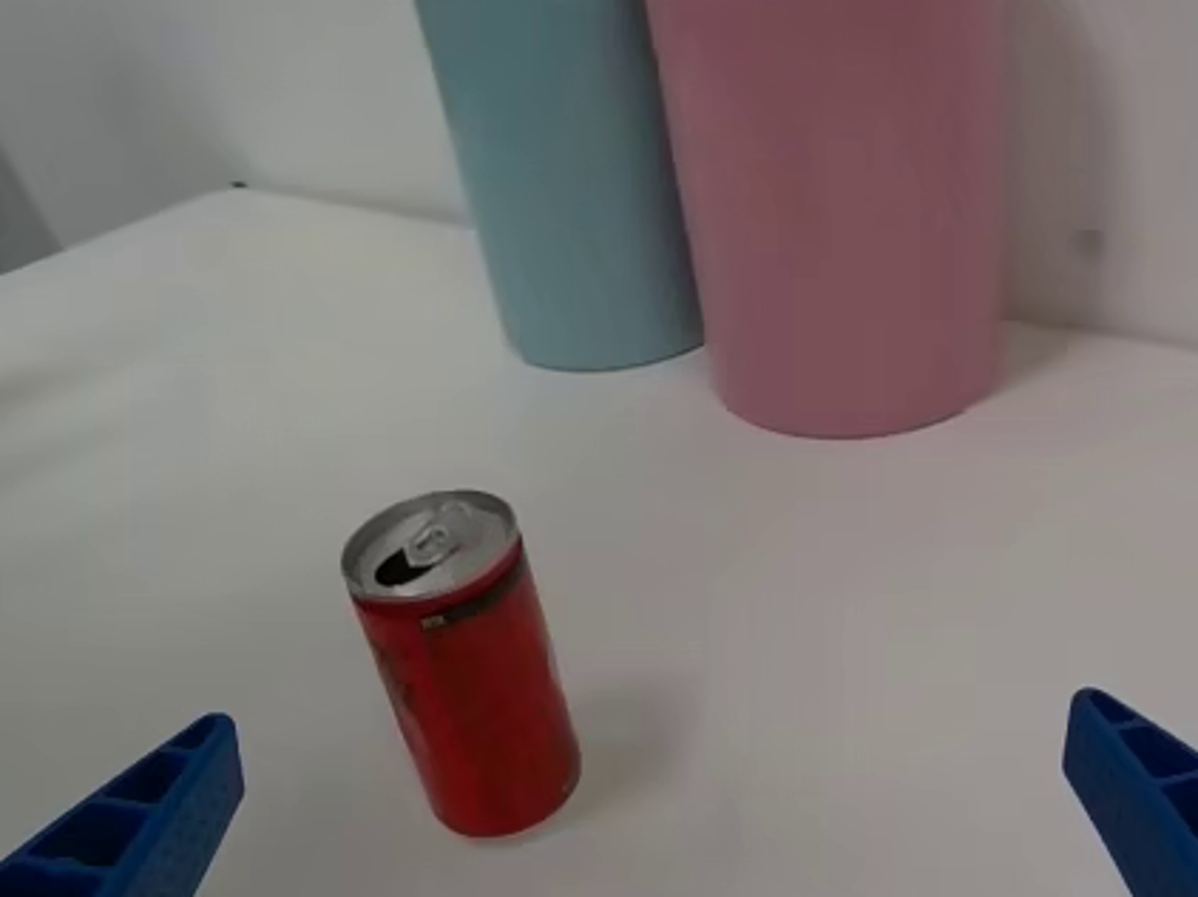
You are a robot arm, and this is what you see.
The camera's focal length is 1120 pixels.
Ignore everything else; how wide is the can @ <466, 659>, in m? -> Around 0.05 m across.
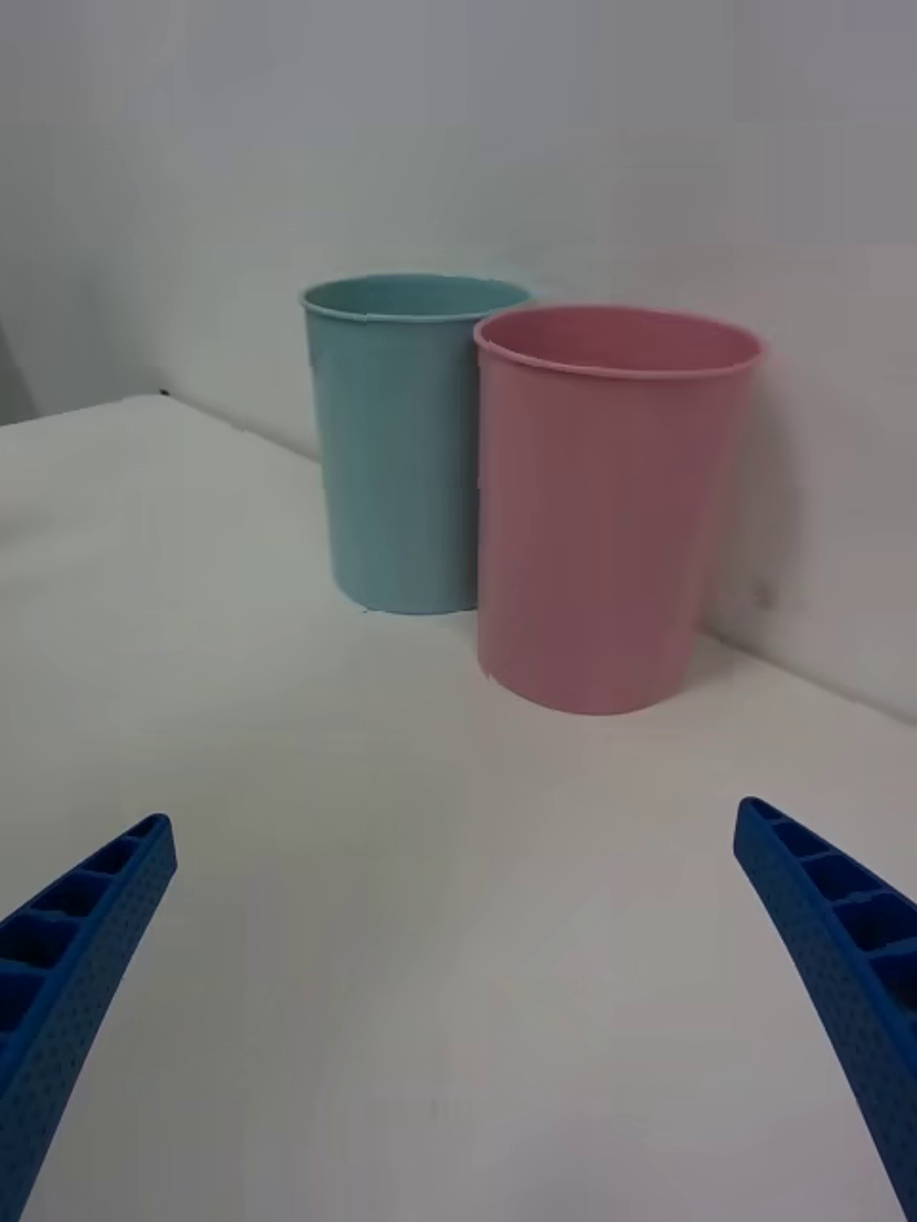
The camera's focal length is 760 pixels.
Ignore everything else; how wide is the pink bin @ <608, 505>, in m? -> Around 0.14 m across.
